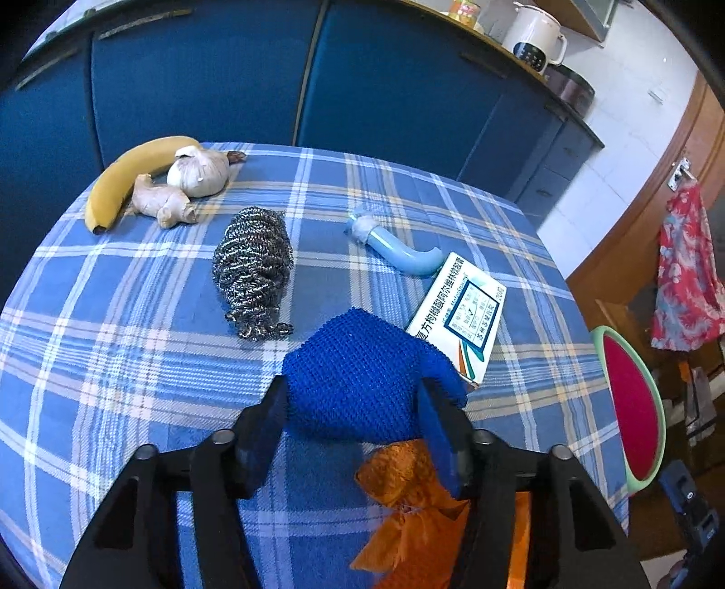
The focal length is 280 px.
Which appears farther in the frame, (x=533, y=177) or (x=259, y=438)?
(x=533, y=177)

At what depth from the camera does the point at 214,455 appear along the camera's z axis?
6.4 cm

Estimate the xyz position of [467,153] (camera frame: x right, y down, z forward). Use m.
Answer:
(0.302, -0.420, 0.627)

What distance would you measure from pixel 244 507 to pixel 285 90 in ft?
1.752

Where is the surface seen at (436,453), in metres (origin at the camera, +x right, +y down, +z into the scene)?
(0.027, 0.049, 0.083)

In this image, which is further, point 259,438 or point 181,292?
point 181,292

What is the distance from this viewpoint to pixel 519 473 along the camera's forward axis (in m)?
0.060

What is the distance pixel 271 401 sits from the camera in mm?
91

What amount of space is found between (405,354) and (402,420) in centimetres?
2.8

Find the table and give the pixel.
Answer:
(113,317)

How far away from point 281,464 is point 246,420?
0.042 metres

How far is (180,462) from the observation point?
63 mm

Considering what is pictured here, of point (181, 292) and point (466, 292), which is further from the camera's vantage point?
point (466, 292)

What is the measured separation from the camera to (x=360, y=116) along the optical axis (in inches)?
17.89

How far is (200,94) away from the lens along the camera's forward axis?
0.296m

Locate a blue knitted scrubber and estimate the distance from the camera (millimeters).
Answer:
(363, 381), 106 millimeters

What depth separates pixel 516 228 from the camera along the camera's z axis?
294 mm

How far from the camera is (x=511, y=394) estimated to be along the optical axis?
0.156 metres

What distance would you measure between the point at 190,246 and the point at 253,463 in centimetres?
15.2
